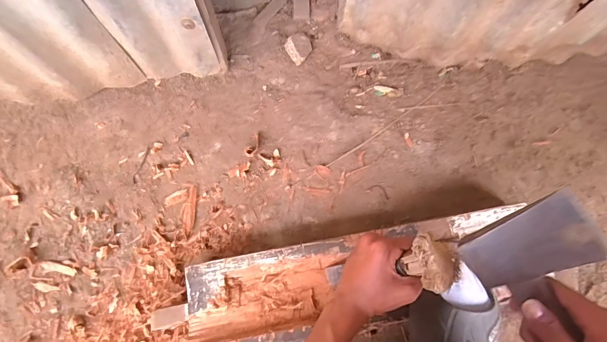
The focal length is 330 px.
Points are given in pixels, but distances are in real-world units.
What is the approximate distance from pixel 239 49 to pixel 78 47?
25.2cm

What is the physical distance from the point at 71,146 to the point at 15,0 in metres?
0.248

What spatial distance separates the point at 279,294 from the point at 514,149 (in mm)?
481

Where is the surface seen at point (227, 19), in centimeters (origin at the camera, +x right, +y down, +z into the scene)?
(-14.4, -28.6, 62.2)

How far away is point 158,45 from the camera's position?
0.502 meters

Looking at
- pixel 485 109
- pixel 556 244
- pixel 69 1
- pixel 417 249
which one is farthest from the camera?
pixel 485 109

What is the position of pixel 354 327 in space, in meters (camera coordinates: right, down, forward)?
(0.058, 0.180, 0.378)

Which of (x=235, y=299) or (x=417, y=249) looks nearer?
(x=417, y=249)

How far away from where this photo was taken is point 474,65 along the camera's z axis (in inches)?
24.16

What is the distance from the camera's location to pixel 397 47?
0.621 metres

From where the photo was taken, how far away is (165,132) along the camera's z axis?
57.8 centimetres

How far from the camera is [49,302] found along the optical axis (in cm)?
51.6

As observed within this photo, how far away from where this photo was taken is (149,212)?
55.2cm

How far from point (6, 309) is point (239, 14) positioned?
24.59 inches

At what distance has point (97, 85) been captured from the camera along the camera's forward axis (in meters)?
0.560

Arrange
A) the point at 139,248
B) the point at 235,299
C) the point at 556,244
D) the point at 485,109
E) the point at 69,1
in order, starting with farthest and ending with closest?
the point at 485,109, the point at 139,248, the point at 235,299, the point at 69,1, the point at 556,244

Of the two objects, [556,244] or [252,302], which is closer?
[556,244]

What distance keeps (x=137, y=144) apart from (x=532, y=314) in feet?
1.938

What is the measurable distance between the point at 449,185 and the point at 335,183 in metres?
0.203

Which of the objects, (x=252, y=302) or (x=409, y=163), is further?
(x=409, y=163)

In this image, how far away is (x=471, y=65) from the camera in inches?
24.26

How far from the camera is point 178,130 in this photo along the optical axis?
1.911ft

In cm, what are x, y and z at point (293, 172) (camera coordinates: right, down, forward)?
(-1.8, 0.3, 57.0)
